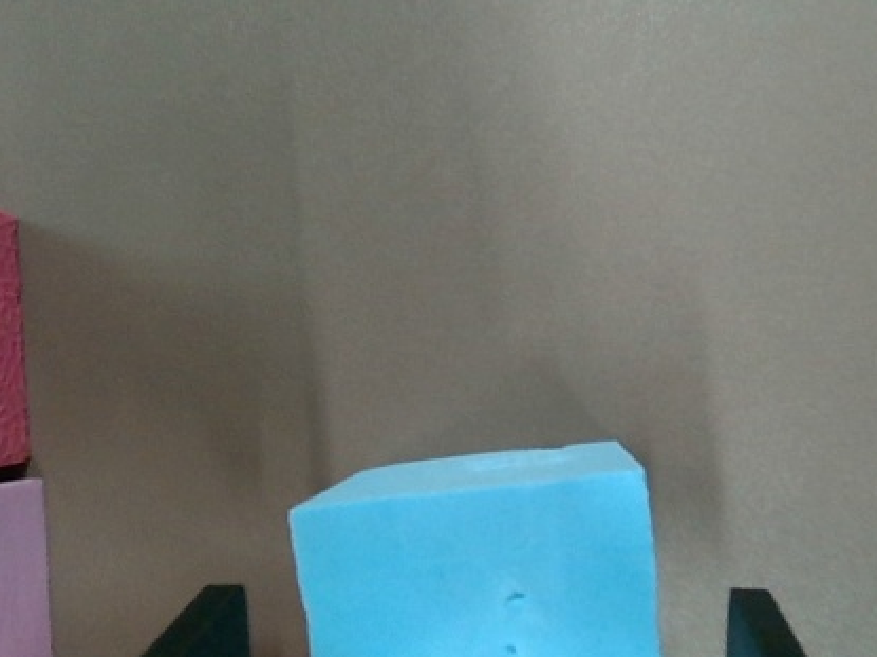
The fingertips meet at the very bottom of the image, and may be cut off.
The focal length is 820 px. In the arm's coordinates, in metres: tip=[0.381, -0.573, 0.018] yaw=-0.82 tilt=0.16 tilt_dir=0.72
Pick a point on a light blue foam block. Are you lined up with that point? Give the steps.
Light blue foam block: at (478, 590)
Spot straight below the gripper: (487, 635)
Gap right in the picture ≈ 0.001 m
Gap up in the picture ≈ 0.016 m
Picture right, in the arm's axes = (cos(yaw), sin(yaw)) = (cos(-0.82), sin(-0.82)) = (0.682, -0.731)
Picture up, in the arm's axes = (-sin(yaw), cos(yaw)) = (0.731, 0.682)
Move = gap right × picture right + gap up × picture up = 0.001 × (0.682, -0.731) + 0.016 × (0.731, 0.682) = (0.012, 0.010) m
Target = tip + move = (0.381, -0.573) + (0.012, 0.010) = (0.393, -0.563) m
Distance to move = √(0.012² + 0.010²) = 0.016 m
Lined up (within 0.02 m)? 0.016 < 0.02, so yes
